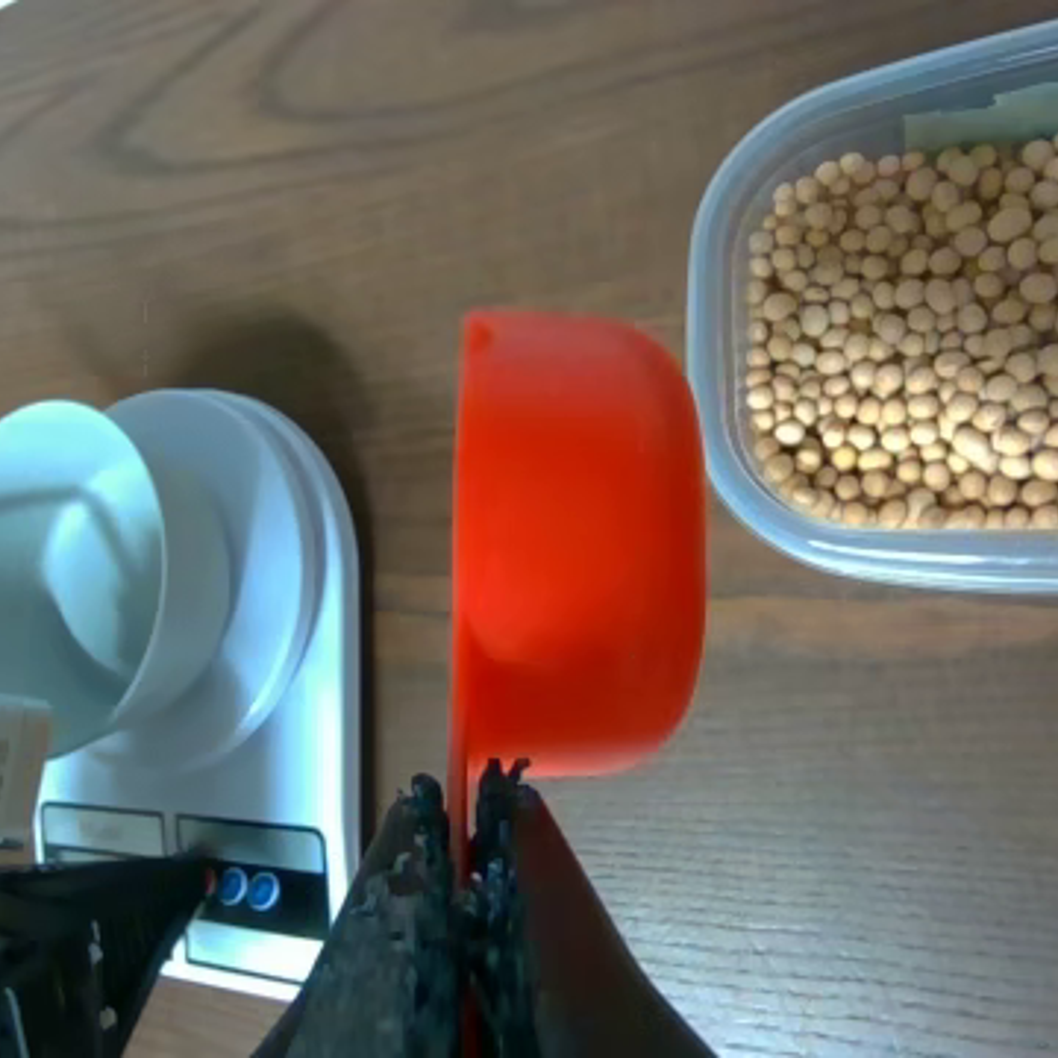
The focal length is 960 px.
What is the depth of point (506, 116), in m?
0.35
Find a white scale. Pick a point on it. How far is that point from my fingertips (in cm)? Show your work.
Where the fingertips would meet: at (435, 874), depth ≈ 9.5 cm
White scale: at (221, 777), depth ≈ 34.4 cm
Ahead = object depth - fingertip depth = 34.4 - 9.5 = 24.9 cm
Right of the fingertips ≈ -7.8 cm
Down from the fingertips ≈ 5.7 cm
Straight-line distance = √(ahead² + right² + down²) = √(24.9² + (-7.8)² + 5.7²) = 26.7 cm
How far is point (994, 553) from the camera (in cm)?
19.7
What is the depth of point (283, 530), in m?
0.33
